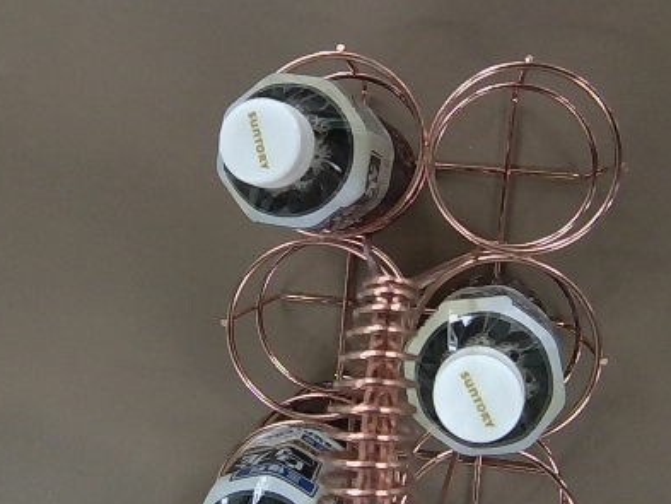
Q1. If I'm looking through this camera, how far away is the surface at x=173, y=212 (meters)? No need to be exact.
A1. About 0.50 m.

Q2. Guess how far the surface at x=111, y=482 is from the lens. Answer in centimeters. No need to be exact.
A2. About 51 cm from the camera.

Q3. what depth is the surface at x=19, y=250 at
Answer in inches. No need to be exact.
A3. Its depth is about 20 in.

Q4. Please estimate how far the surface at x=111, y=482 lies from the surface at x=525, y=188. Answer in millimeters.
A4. Close to 319 mm.

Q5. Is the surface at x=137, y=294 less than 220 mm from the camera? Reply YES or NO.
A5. NO

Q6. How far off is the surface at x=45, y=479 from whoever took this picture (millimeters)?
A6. It's about 519 mm away.

